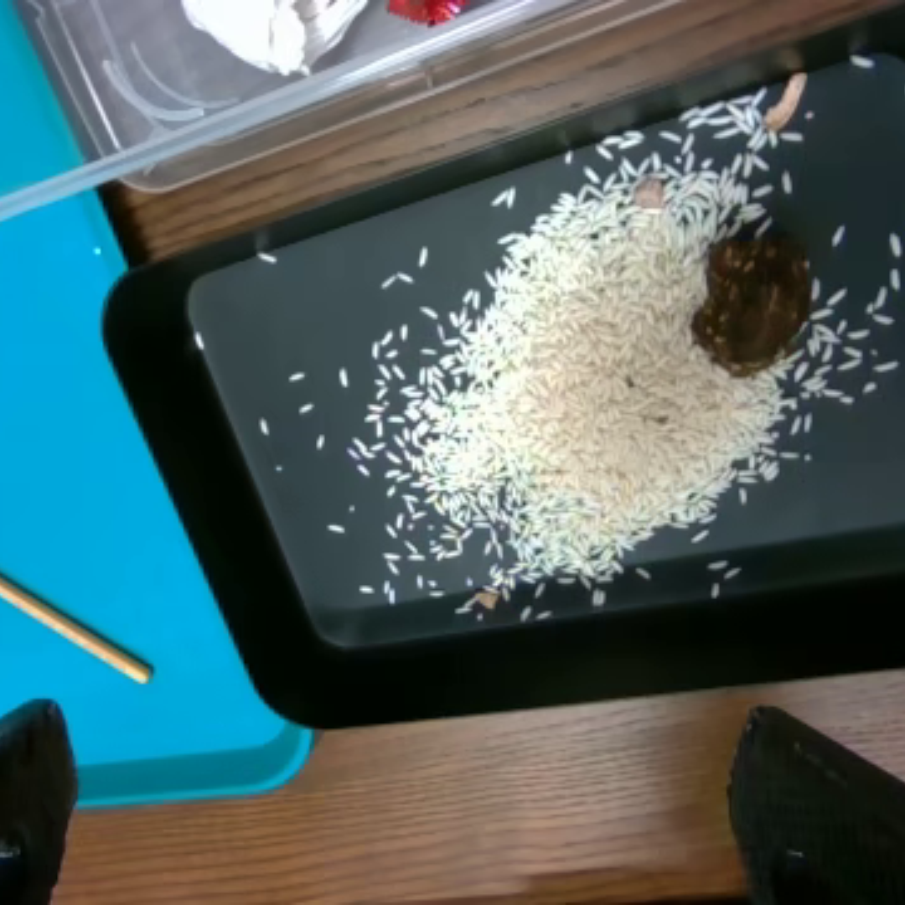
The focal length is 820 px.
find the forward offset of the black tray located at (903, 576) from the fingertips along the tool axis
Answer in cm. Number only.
16.6
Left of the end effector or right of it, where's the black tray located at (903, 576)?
right
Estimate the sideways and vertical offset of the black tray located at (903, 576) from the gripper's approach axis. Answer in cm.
17.4 to the right; 8.5 down
